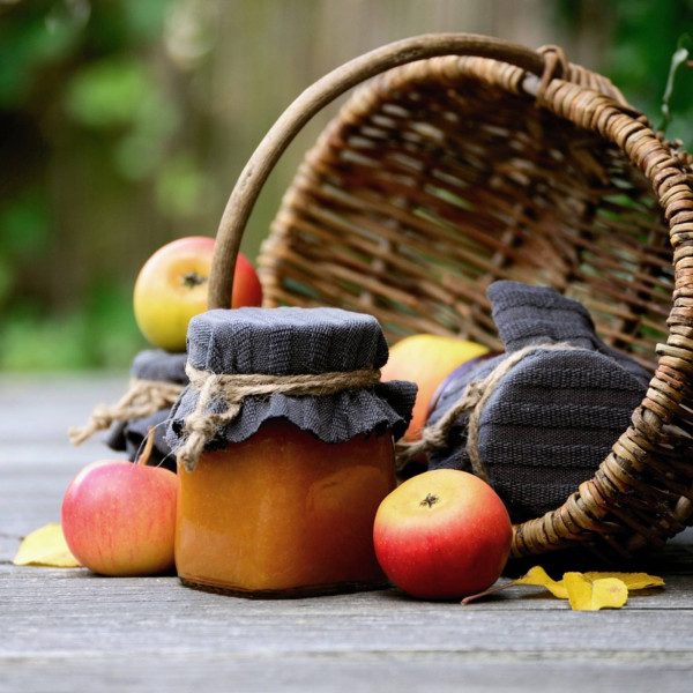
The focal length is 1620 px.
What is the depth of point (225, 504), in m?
0.649
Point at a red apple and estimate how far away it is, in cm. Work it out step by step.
Position in the image: (121, 518)
Edge pixels: (84, 468), (163, 572)
Size in the image = √((163 − 84)² + (572 − 468)²) = 131 px
Real size ≈ 5.6 cm
Depth = focal length × real size / size in the image = 1620 × 5.6 / 131 = 69.3 cm
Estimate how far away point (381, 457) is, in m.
0.670
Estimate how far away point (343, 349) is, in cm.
65.2
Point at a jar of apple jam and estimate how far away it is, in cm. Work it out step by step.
Position in the image: (283, 451)
Edge pixels: (267, 596), (299, 310)
Size in the image = √((299 − 267)² + (596 − 310)²) = 288 px
Real size ≈ 11.5 cm
Depth = focal length × real size / size in the image = 1620 × 11.5 / 288 = 64.7 cm
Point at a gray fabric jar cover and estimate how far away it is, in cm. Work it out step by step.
Position in the image: (293, 357)
Edge pixels: (189, 359), (414, 387)
Size in the image = √((414 − 189)² + (387 − 359)²) = 227 px
Real size ≈ 9.0 cm
Depth = focal length × real size / size in the image = 1620 × 9.0 / 227 = 64.2 cm
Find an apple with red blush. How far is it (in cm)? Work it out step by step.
Position in the image: (442, 535)
Edge pixels: (373, 542), (512, 528)
Size in the image = √((512 − 373)² + (542 − 528)²) = 140 px
Real size ≈ 5.5 cm
Depth = focal length × real size / size in the image = 1620 × 5.5 / 140 = 63.6 cm
